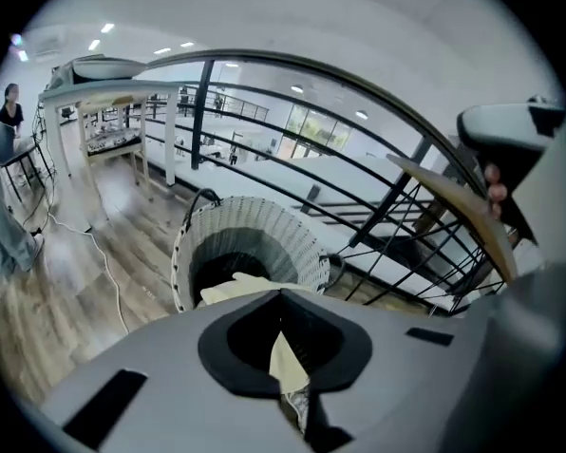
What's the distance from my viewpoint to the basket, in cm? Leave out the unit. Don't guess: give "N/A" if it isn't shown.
56
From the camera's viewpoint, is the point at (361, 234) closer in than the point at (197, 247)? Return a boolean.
false
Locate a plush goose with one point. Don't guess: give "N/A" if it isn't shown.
N/A
